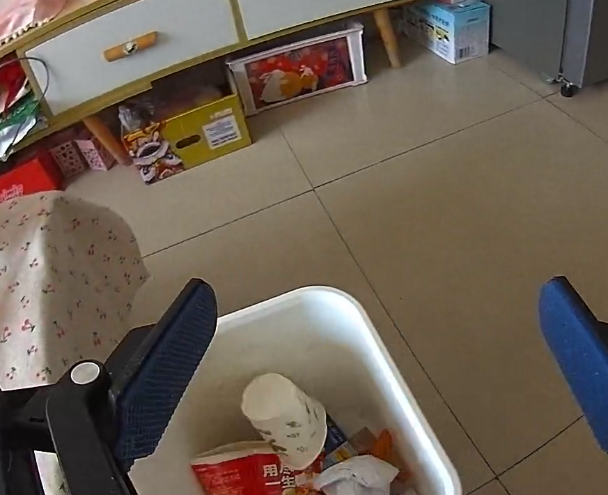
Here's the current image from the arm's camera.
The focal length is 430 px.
estimated 3D distance, pixel (552, 228) to pixel (555, 420) (centimetres):
33.1
pixel (432, 210) depth beyond pixel (555, 420) (centimetres):
27.3
camera range to pixel (318, 399) (centimetres):
46.1
pixel (139, 423) distance to camera (centimetres):
7.8
depth of pixel (552, 228) (centimetres):
62.9
